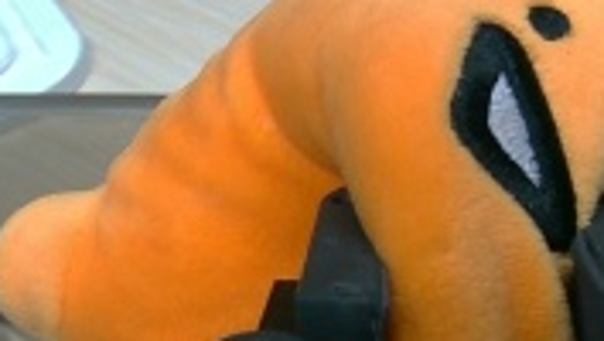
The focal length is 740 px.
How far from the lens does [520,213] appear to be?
7.7 centimetres

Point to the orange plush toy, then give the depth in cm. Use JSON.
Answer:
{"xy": [431, 124], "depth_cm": 7.8}

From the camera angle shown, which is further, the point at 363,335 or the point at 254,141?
the point at 254,141

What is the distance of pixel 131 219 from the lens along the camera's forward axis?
0.12 m

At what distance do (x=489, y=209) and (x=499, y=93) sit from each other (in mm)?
13

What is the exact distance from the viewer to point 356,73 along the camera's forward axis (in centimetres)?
8.4

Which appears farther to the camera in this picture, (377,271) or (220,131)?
(220,131)

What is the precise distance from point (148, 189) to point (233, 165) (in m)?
0.02

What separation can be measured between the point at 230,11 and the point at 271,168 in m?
0.41

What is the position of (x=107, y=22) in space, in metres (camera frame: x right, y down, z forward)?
(-0.123, -0.095, 0.501)

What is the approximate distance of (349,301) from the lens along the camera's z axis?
0.242 feet

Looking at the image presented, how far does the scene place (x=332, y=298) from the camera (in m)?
0.07

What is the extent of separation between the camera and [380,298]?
0.07 meters

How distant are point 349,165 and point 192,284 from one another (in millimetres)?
39

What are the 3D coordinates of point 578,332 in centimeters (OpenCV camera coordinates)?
(3.0, 1.8, 7.7)

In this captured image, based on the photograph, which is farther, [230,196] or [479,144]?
[230,196]

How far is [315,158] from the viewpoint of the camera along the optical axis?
96 millimetres

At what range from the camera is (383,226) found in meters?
0.08
